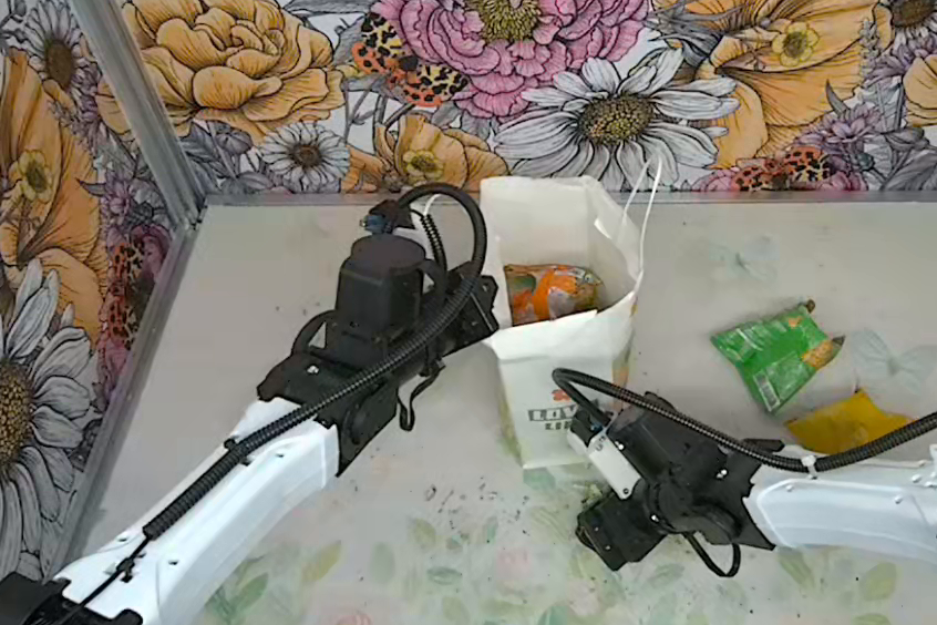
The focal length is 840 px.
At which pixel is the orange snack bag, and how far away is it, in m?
(534, 293), 0.962 m
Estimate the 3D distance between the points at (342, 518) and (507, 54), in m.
0.601
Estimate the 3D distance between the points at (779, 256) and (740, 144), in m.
0.169
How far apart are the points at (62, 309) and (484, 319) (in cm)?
56.2
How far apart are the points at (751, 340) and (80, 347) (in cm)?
80.7
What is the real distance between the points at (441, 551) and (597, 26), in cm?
65.4
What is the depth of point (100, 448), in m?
1.034
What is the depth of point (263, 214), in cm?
126.3
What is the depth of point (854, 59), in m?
1.094
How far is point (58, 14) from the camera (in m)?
0.965
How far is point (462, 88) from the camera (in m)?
1.130
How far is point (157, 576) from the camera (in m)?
0.450
